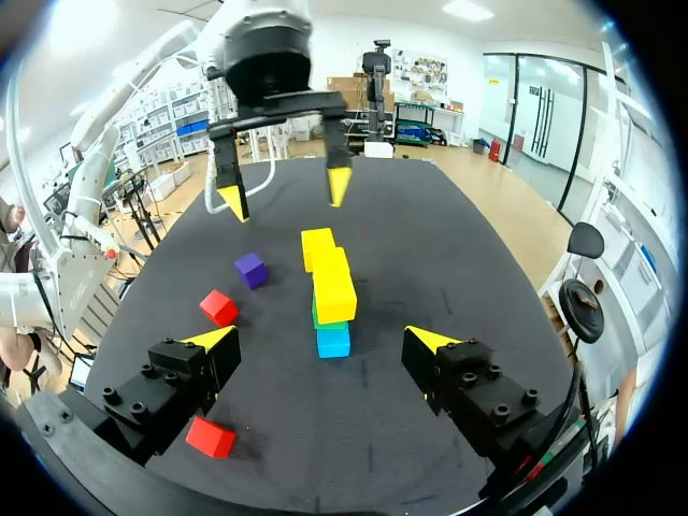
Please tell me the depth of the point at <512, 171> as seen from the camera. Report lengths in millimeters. ~2781 mm.
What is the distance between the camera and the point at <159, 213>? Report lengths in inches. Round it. ~79 in.
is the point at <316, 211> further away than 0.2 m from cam Yes.
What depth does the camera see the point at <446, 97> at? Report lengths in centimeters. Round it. ~314 cm.
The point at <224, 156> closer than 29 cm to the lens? Yes.
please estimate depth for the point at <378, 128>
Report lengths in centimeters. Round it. ~227 cm.
